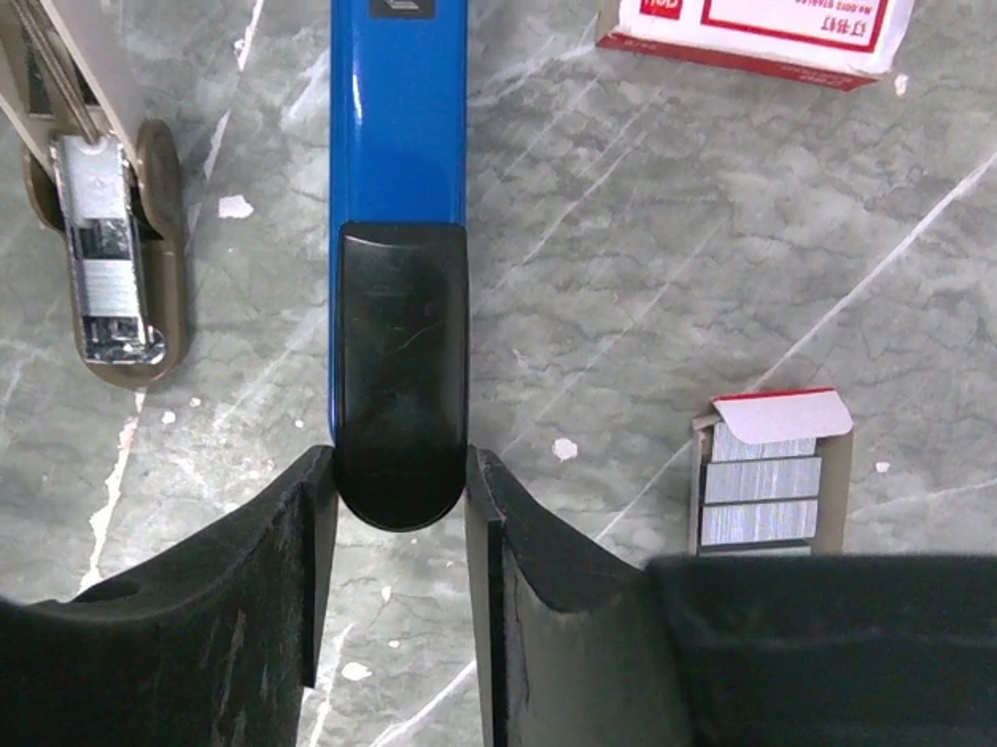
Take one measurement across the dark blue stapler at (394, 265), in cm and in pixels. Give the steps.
Real size ~ 2.6 cm
Endpoints: (329, 265), (466, 265)
Size in pixels = 466 - 329 = 137 px
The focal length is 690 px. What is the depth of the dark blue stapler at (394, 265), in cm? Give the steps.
Distance = focal length * real size / size in pixels = 690 * 2.6 / 137 = 13.1 cm
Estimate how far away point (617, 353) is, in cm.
19.4
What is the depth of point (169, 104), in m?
0.171
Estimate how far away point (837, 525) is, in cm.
20.0
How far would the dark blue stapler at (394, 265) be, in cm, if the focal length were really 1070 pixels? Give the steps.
Distance = focal length * real size / size in pixels = 1070 * 2.6 / 137 = 20.3 cm
